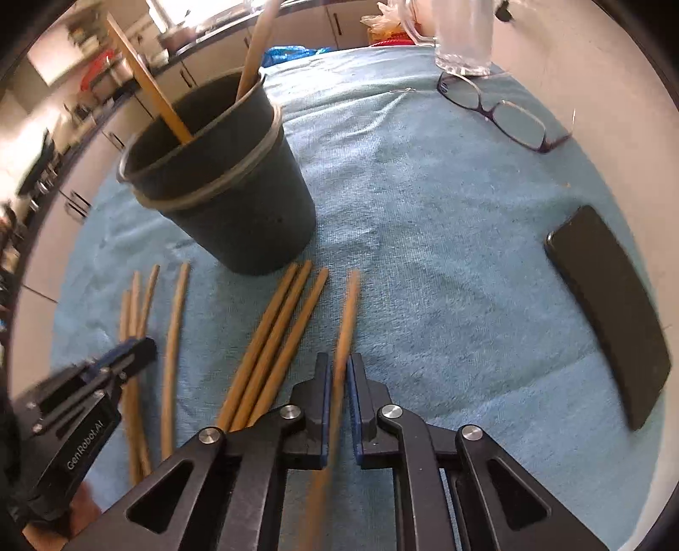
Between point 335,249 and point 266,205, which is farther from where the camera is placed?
point 335,249

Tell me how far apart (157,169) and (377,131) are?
0.181m

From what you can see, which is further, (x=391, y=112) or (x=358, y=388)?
(x=391, y=112)

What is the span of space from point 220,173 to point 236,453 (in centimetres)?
9.6

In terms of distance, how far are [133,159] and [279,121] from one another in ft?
0.255

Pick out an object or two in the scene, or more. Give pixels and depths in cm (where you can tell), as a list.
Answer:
- cup (229, 186): 9.1 cm
- whole black phone (611, 309)
- glass mug (464, 38)
- eyeglasses (504, 114): 17.3 cm
- single chopstick (348, 309): 13.9 cm

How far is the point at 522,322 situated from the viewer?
0.116 meters

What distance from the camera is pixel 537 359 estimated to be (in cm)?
10.7

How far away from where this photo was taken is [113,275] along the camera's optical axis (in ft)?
0.655

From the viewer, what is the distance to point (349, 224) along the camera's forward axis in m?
0.159

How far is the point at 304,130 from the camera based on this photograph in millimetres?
206

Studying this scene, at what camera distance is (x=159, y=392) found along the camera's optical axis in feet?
0.474

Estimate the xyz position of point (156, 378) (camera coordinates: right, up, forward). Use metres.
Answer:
(-0.129, -0.062, 0.149)

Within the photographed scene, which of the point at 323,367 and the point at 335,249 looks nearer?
the point at 323,367

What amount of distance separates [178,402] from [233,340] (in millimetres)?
63

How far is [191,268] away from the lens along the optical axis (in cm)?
17.5

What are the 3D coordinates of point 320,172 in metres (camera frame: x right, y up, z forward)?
(-0.011, 0.091, 0.181)

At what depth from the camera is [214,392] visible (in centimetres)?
13.8
